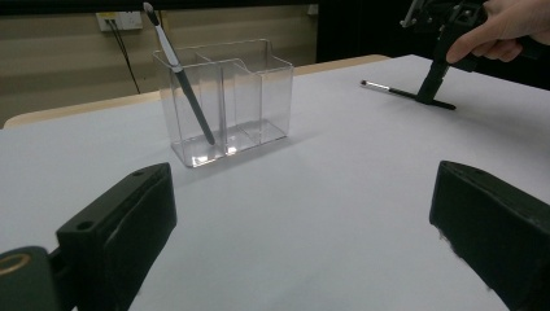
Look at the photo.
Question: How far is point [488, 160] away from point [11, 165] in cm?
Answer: Just about 50.3cm.

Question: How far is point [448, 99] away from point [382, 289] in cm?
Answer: Just about 39.2cm.

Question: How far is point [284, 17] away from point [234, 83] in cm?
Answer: Just about 164.6cm.

